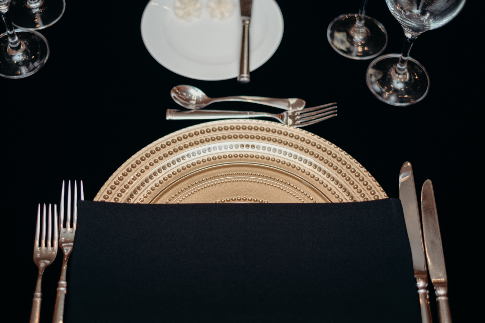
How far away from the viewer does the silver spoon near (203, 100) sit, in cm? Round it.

About 70 centimetres

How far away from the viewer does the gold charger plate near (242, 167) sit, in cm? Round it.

About 65 centimetres

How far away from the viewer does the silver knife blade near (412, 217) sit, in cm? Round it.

About 62 centimetres

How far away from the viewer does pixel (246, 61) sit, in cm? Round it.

About 71 centimetres

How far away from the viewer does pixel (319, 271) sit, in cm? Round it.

About 57 centimetres

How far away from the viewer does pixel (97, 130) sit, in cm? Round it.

About 69 centimetres

